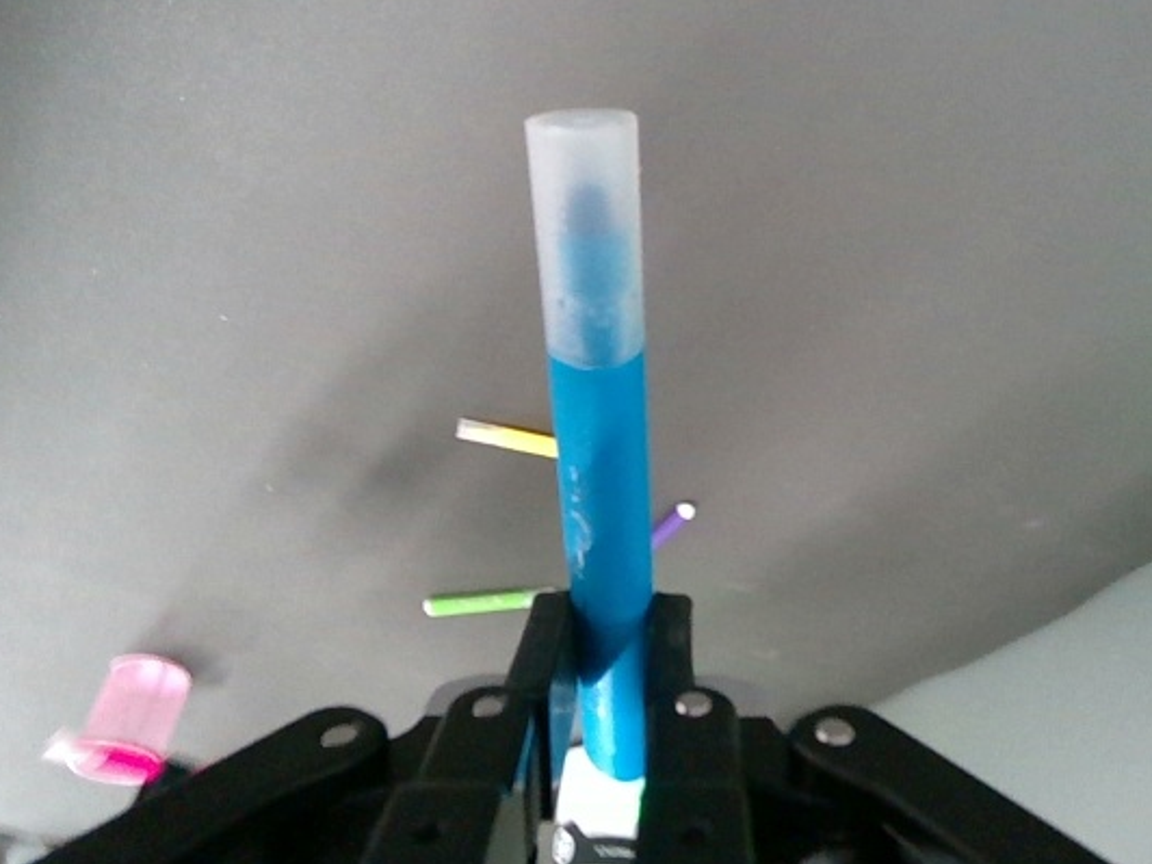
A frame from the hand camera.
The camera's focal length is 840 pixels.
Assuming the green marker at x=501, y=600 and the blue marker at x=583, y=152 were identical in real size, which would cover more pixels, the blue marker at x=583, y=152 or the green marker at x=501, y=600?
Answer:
The blue marker.
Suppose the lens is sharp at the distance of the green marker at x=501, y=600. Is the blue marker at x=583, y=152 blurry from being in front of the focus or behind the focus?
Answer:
In front of the focus.
